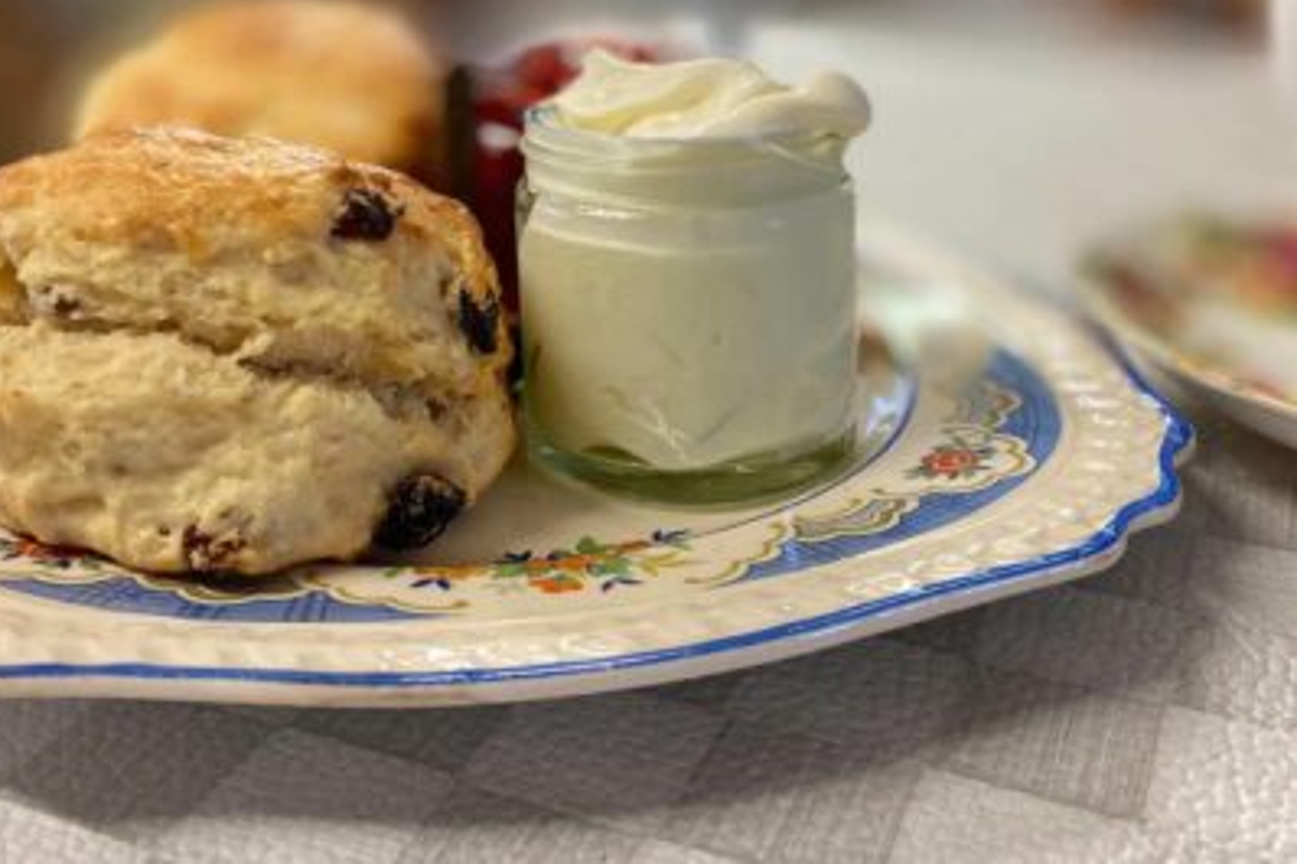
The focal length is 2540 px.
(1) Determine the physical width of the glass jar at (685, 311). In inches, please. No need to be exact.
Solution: 2
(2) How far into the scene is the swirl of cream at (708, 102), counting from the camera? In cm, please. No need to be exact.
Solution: 35
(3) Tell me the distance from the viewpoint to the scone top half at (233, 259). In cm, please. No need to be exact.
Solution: 32
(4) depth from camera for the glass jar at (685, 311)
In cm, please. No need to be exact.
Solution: 35
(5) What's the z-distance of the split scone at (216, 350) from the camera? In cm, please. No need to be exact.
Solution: 32
